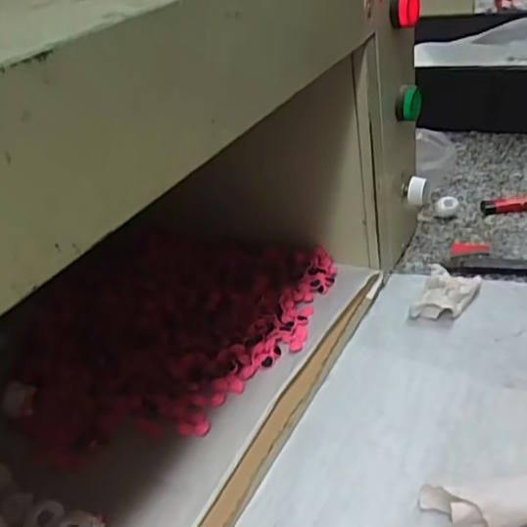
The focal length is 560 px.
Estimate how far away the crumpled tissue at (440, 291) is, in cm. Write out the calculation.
Endpoints: (409, 317), (481, 278)
Actual size ≈ 6.7 cm
Size in pixels = √((481 - 409)² + (317 - 278)²) = 82 px
Distance from the camera = focal length · actual size / size in pixels = 560 · 6.7 / 82 = 45.8 cm
